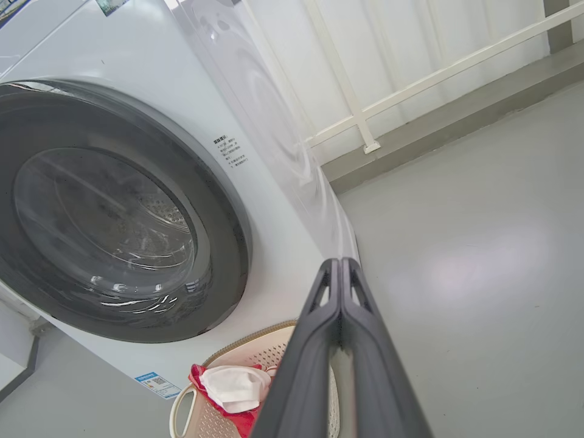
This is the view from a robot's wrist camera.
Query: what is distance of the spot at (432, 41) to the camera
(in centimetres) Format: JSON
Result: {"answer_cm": 108.9}
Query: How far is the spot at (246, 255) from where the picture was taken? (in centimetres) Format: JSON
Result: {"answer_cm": 48.7}
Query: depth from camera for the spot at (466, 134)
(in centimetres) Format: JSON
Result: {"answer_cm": 110.4}
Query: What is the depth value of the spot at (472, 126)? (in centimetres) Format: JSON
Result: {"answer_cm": 108.8}
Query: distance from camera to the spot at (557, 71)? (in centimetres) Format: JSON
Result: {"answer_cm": 95.3}
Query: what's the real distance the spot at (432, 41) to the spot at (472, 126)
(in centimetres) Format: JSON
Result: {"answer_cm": 36.9}
